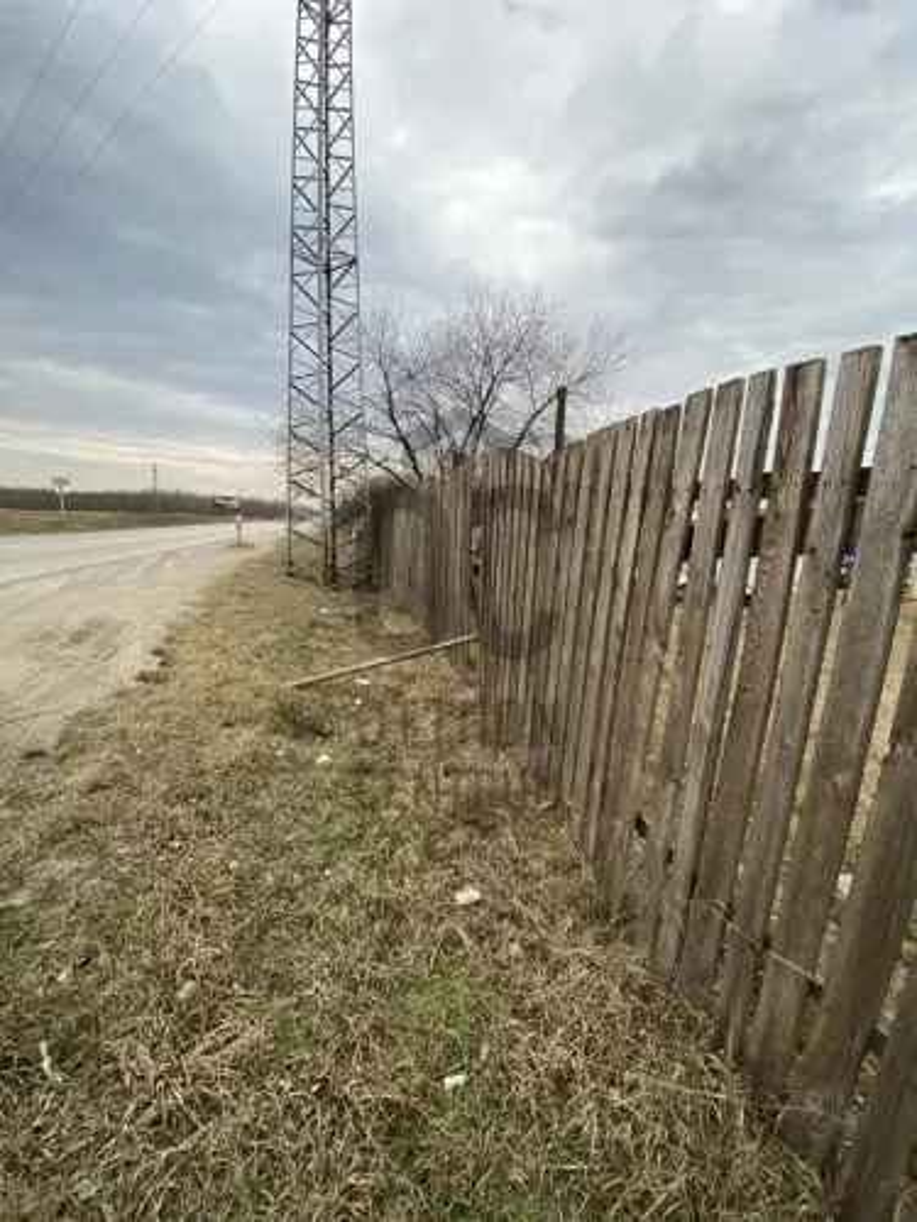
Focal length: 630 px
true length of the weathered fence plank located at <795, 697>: 1.60m.
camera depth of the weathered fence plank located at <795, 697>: 1.41m.
